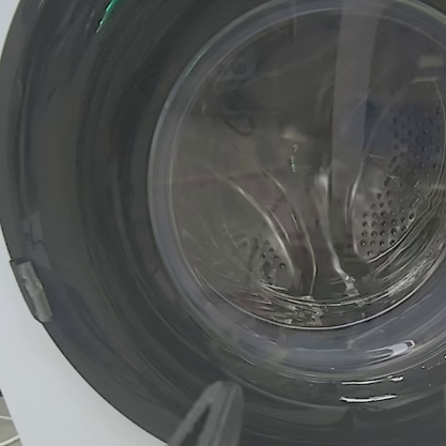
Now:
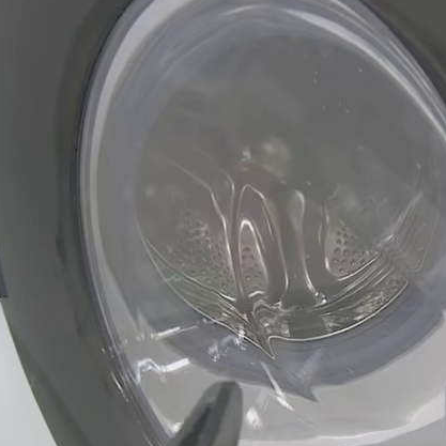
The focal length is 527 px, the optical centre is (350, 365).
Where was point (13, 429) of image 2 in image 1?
[66, 441]
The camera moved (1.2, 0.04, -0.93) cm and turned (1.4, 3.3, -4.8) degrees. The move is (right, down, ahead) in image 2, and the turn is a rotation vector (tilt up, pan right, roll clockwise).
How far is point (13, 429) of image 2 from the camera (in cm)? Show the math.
Same point in image 1: (66, 441)
Lens distortion: small
With the camera's turn undone = (66, 441) rotated by (-1.4, -3.3, 4.8) degrees = (18, 431)
Disparity in x = 18 - 13 = 5 px, too small to triangulate
Depth by eye ≈ 48.6 cm
